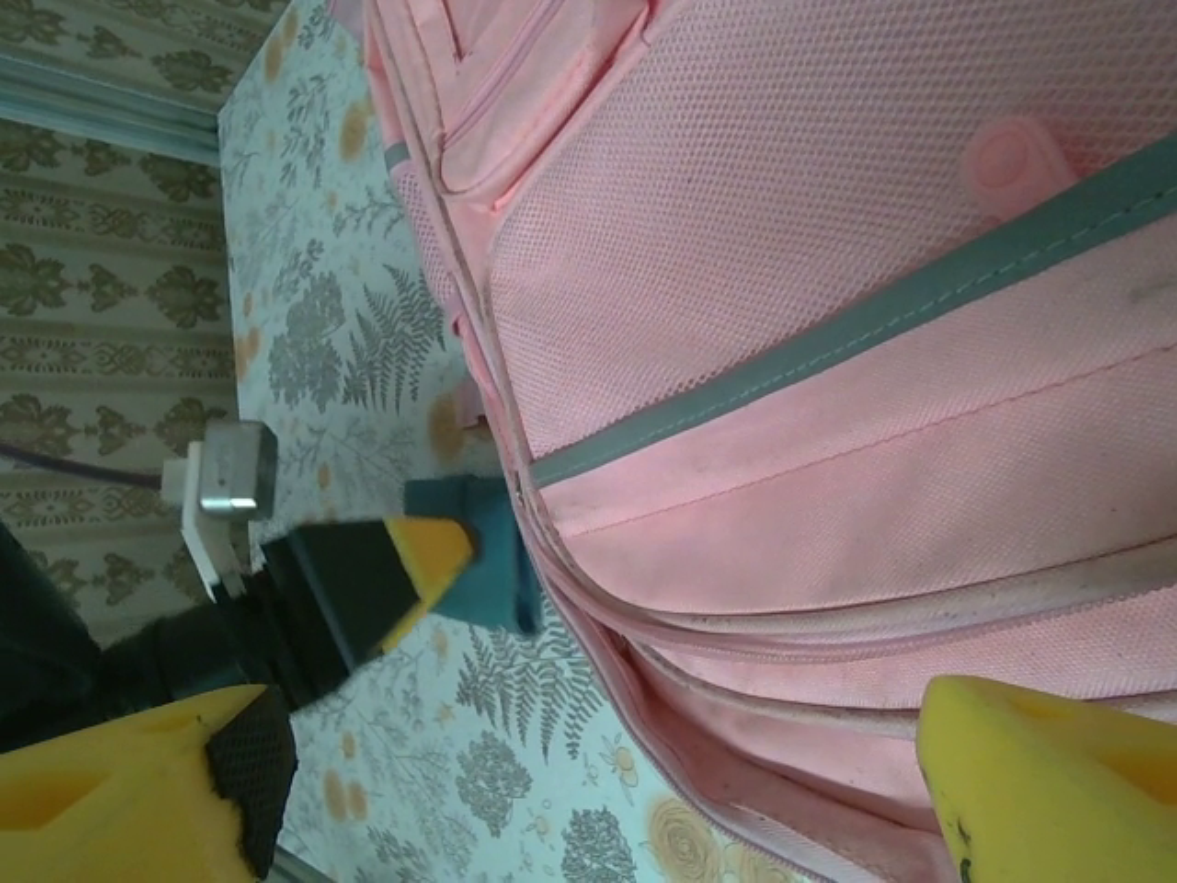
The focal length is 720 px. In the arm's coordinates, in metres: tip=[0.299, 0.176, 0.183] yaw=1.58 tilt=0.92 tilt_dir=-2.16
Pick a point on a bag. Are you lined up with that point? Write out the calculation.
Bag: at (802, 280)
Spot straight below the gripper: (895, 613)
Offset right in the picture ≈ -0.014 m
Offset up in the picture ≈ 0.072 m
Picture right, in the arm's axes = (cos(yaw), sin(yaw)) = (cos(1.58), sin(1.58)) = (-0.009, 1.000)
Picture up, in the arm's axes = (-sin(yaw), cos(yaw)) = (-1.000, -0.009)
Move = offset right · picture right + offset up · picture up = -0.014 · (-0.009, 1.000) + 0.072 · (-1.000, -0.009) = (-0.072, -0.015) m
Goal = tip + move = (0.299, 0.176) + (-0.072, -0.015) = (0.227, 0.161) m
Length of the move = √((-0.072)² + (-0.015)²) = 0.074 m
Lined up (within 0.02 m)? 0.074 ≥ 0.02, so no
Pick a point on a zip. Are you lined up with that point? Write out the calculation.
Zip: at (497, 74)
Spot straight below the gripper: (895, 613)
Offset right in the picture ≈ -0.127 m
Offset up in the picture ≈ 0.165 m
Picture right, in the arm's axes = (cos(yaw), sin(yaw)) = (cos(1.58), sin(1.58)) = (-0.009, 1.000)
Picture up, in the arm's axes = (-sin(yaw), cos(yaw)) = (-1.000, -0.009)
Move = offset right · picture right + offset up · picture up = -0.127 · (-0.009, 1.000) + 0.165 · (-1.000, -0.009) = (-0.164, -0.128) m
Goal = tip + move = (0.299, 0.176) + (-0.164, -0.128) = (0.135, 0.048) m
Length of the move = √((-0.164)² + (-0.128)²) = 0.208 m
Lined up (within 0.02 m)? 0.208 ≥ 0.02, so no
